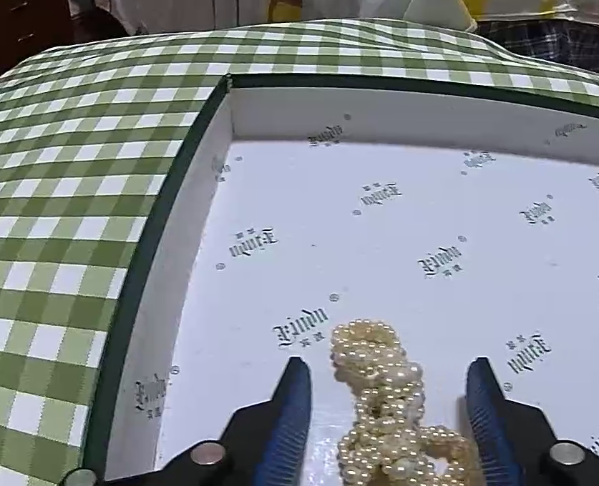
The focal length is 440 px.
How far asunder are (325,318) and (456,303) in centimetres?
4.7

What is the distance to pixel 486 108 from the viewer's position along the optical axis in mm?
197

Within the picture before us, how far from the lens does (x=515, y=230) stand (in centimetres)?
17.2

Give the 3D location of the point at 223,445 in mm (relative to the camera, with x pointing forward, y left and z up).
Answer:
(82, 17, -40)

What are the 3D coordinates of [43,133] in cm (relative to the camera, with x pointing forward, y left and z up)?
(24.4, 16.9, 7.0)

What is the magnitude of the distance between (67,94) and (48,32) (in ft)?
5.79

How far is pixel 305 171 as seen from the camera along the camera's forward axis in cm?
20.0

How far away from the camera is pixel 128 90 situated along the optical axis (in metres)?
0.27

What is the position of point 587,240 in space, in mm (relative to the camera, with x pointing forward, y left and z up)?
(167, -127, 2)

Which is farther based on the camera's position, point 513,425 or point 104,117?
point 104,117

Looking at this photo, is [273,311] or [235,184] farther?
[235,184]

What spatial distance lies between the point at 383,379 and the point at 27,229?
6.98 inches

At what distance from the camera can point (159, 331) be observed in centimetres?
13.2

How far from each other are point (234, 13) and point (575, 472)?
0.73m

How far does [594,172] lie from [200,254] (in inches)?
8.06

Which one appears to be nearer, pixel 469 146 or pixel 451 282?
pixel 451 282

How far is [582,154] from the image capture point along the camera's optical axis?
20.3 cm

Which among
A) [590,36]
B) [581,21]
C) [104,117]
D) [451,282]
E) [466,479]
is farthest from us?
[590,36]

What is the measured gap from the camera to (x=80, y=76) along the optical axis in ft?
0.95

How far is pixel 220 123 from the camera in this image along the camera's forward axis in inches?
7.70

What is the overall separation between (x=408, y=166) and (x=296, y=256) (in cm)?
7.5

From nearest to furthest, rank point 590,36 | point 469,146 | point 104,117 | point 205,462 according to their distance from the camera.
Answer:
point 205,462 → point 469,146 → point 104,117 → point 590,36

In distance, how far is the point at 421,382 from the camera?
11.9 cm
